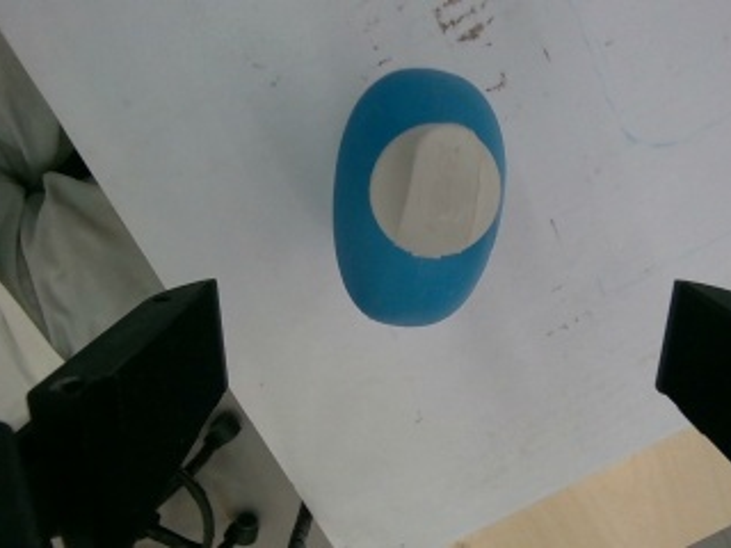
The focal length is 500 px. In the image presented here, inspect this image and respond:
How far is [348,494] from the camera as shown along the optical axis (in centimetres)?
35.4

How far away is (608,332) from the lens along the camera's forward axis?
0.331 metres

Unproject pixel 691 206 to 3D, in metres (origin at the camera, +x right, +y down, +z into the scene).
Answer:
(0.214, -0.044, 0.313)

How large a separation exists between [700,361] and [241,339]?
0.283m

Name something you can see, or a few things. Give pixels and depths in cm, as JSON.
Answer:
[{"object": "white cap", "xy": [435, 190], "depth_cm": 11.5}]

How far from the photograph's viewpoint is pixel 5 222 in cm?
43.1

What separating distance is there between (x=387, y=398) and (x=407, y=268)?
211mm

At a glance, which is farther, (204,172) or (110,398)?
(204,172)

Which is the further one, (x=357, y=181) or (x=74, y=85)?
(x=74, y=85)

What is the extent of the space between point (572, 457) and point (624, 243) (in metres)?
0.159

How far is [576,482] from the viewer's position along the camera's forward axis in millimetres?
355

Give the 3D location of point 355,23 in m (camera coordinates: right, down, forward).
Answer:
(-0.005, -0.145, 0.287)

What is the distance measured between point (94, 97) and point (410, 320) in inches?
9.60

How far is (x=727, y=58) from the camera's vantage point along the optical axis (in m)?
0.293

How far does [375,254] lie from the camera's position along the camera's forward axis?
0.147m

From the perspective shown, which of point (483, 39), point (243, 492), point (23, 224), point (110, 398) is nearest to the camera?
point (110, 398)

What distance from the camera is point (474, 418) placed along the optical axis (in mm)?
343

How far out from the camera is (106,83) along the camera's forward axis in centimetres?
29.5
